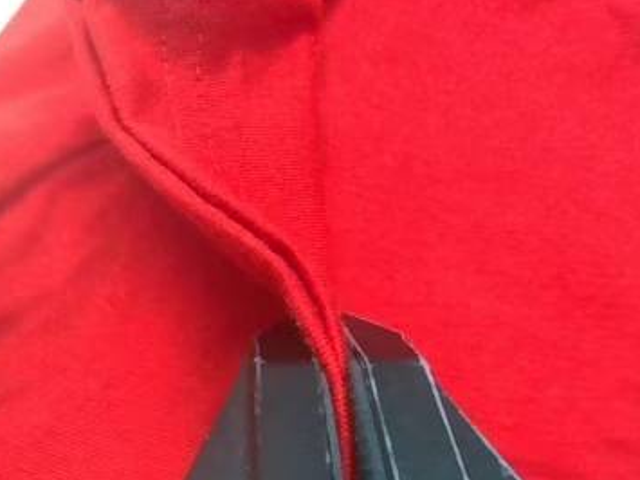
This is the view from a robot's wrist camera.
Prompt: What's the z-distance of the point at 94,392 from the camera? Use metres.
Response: approximately 0.097 m

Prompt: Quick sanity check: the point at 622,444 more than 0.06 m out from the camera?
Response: yes

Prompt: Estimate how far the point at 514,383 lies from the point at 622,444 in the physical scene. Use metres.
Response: approximately 0.016 m

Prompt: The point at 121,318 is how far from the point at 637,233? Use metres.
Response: approximately 0.079 m

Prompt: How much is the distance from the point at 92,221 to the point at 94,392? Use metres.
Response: approximately 0.026 m

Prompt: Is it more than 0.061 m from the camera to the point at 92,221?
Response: yes

